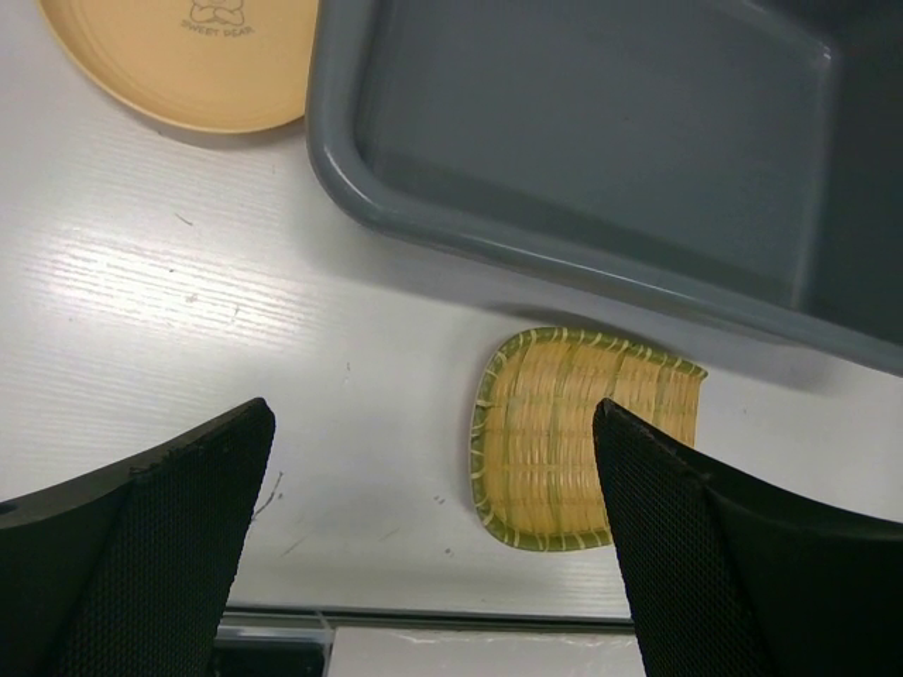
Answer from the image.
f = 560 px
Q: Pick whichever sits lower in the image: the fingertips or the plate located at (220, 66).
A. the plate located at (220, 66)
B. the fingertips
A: B
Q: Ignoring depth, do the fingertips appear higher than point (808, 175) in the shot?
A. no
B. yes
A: A
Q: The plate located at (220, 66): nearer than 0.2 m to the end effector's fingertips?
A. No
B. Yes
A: A
